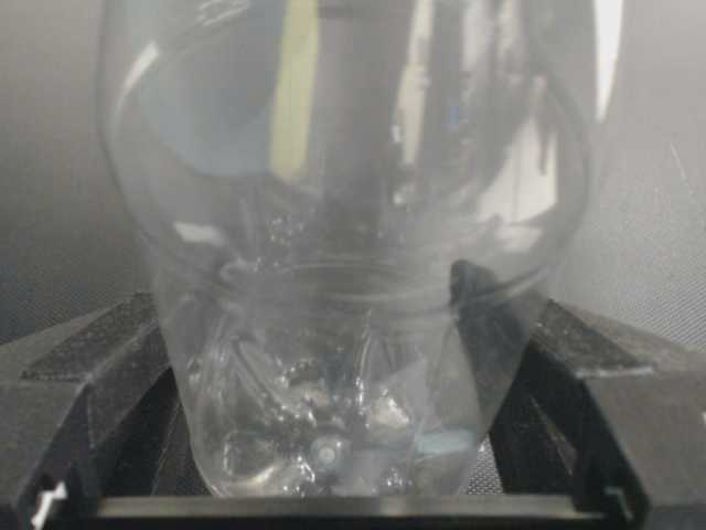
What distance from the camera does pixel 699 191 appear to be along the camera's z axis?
0.117 metres

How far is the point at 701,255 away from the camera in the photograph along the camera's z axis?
4.42 inches
